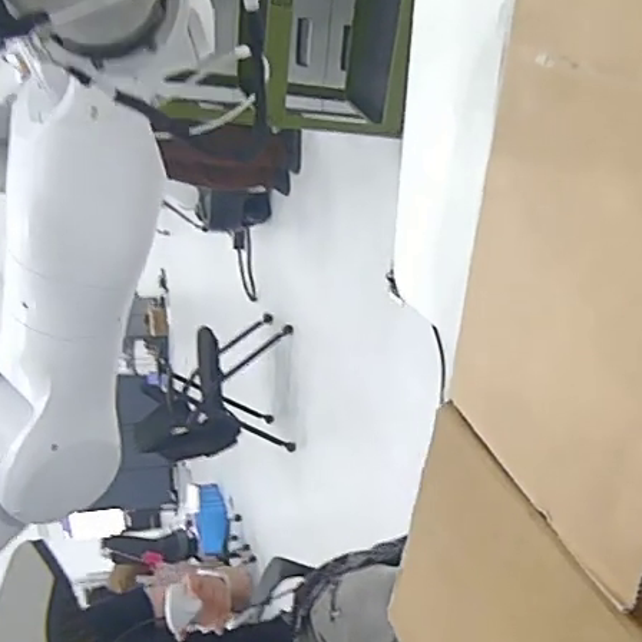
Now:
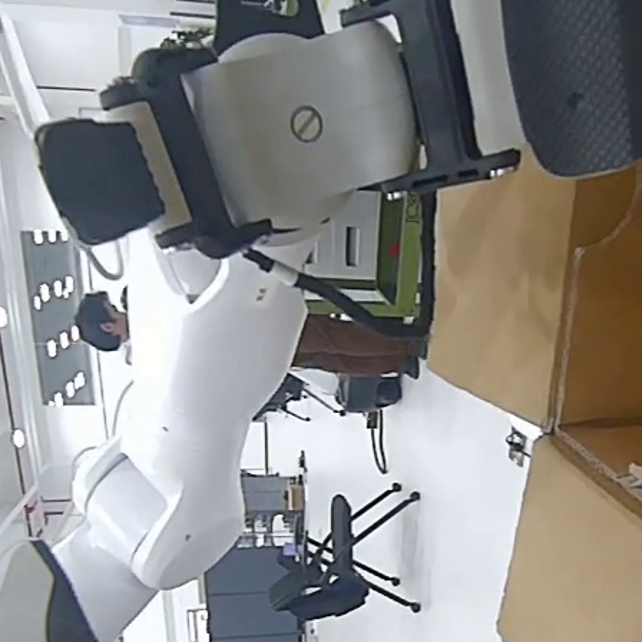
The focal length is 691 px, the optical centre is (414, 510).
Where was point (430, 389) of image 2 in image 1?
[303, 208]
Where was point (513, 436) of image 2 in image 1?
[393, 273]
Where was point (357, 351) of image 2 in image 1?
[220, 161]
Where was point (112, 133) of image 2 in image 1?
moved
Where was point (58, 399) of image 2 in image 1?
out of view
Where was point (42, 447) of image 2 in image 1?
out of view
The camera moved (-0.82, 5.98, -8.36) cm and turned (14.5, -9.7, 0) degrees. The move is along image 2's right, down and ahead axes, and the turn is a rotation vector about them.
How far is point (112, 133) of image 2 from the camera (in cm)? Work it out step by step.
Match in image 1: it moved, so can't triangulate
Depth ≈ 14.5 cm
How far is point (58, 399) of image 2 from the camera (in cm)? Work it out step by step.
Match in image 1: out of view, so can't triangulate
Depth ≈ 639.1 cm
